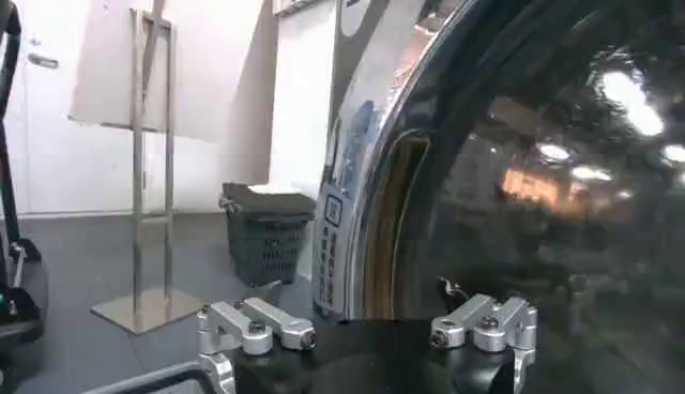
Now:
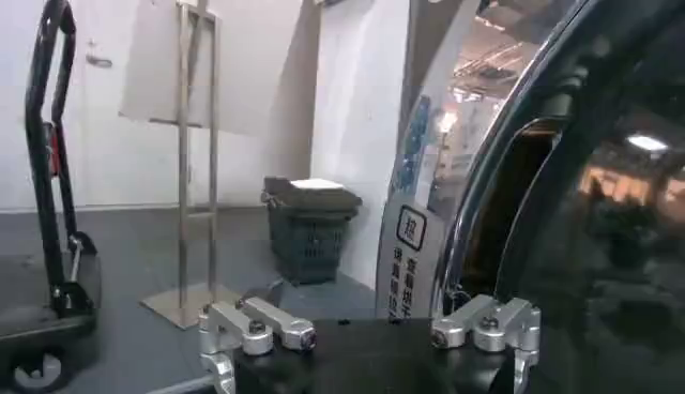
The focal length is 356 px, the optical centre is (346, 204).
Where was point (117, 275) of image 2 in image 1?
[65, 283]
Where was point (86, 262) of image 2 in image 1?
[30, 269]
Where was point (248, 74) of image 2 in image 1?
[205, 80]
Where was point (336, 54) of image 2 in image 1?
[294, 62]
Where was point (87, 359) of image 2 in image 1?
[30, 367]
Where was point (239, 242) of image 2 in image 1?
[197, 248]
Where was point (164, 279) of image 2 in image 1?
[117, 285]
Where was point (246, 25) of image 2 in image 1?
[203, 32]
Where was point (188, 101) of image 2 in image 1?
[143, 104]
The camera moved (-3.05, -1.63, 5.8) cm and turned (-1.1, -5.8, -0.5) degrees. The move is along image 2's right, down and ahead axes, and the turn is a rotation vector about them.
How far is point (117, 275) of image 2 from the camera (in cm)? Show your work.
Match in image 1: (65, 283)
Lens distortion: small
Without the rotation = (65, 283) rotated by (1.1, 5.8, 0.5) degrees = (120, 269)
Parallax in y = 269 − 275 = -6 px, too small to triangulate
Depth by eye ≈ 153.4 cm
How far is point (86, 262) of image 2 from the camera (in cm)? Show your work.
Match in image 1: (30, 269)
Lens distortion: small
Without the rotation = (30, 269) rotated by (1.1, 5.8, 0.5) degrees = (90, 255)
Parallax in y = 255 − 262 = -7 px, too small to triangulate
Depth by eye ≈ 111.3 cm
